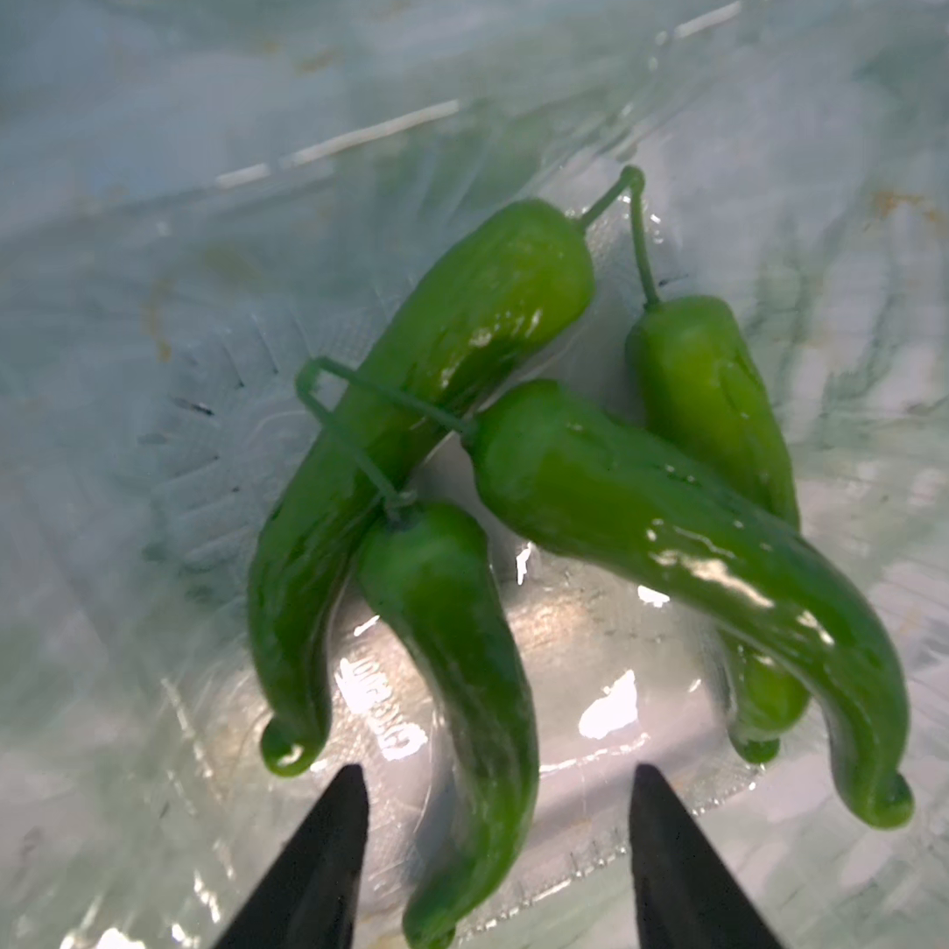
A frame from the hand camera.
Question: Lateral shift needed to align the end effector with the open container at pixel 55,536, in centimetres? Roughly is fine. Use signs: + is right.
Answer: -7

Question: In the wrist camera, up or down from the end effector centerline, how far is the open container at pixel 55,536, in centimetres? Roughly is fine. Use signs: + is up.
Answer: 3

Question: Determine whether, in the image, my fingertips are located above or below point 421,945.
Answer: above

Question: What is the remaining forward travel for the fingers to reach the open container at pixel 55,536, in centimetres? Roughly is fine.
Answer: 2

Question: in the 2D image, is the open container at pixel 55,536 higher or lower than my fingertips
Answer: higher

